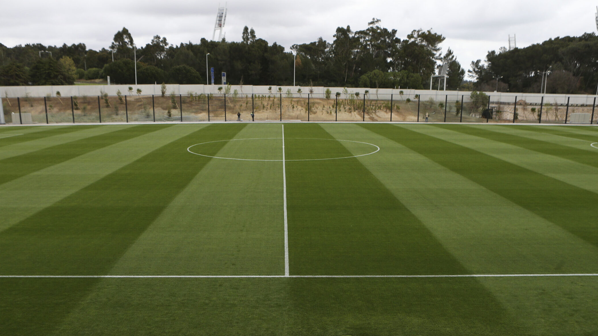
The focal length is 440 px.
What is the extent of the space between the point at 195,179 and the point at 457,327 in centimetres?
1024

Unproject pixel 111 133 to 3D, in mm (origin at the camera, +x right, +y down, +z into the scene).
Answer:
(-12301, -2230, 28285)

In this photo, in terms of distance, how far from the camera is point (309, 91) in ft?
242

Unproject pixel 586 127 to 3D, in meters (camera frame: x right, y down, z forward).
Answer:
(22.84, -3.19, 35.79)

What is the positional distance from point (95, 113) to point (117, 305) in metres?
49.7

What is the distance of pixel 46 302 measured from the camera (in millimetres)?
6139

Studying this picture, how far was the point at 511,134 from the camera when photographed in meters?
28.7

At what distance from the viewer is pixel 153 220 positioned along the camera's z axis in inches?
390

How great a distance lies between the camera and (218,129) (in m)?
31.8

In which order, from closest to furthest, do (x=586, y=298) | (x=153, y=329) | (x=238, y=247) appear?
(x=153, y=329) < (x=586, y=298) < (x=238, y=247)

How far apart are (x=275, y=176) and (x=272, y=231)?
552cm

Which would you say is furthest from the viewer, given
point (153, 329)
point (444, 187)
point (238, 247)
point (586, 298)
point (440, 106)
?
point (440, 106)

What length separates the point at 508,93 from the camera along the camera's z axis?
75.0 meters

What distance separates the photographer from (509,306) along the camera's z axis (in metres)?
6.21

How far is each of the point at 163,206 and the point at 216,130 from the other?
20.8 metres

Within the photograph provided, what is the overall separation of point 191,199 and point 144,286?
5.17 metres

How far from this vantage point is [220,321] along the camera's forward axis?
5707 millimetres

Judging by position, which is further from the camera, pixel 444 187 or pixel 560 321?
pixel 444 187

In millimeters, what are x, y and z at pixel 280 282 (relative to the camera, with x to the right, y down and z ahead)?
(-301, 1802, 6907)

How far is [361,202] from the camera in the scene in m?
11.6

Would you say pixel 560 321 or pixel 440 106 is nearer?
pixel 560 321

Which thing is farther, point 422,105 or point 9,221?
point 422,105

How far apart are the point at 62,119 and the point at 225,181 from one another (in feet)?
128
